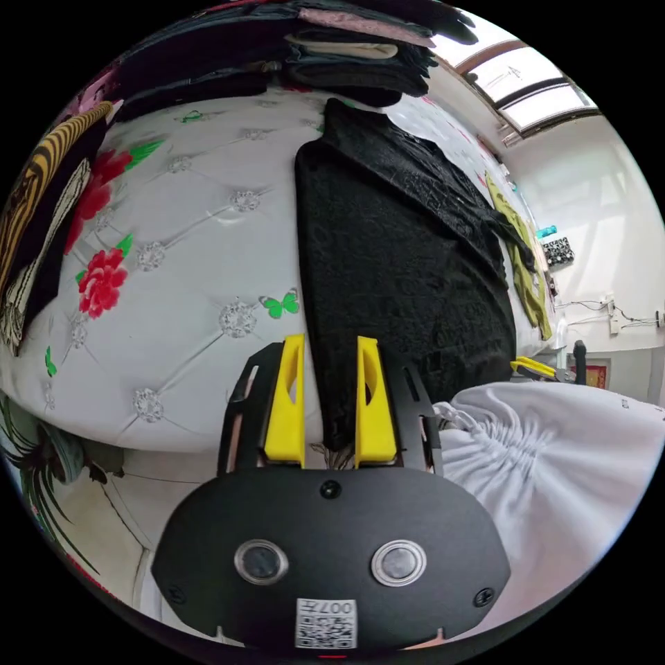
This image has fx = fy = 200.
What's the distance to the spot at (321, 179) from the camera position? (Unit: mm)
181 mm
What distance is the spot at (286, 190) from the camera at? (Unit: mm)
169 mm
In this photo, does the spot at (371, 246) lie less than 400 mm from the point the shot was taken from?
Yes
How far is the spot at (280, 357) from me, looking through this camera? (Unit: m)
0.098 m
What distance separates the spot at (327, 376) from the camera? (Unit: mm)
167 mm
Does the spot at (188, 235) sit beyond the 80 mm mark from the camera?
Yes
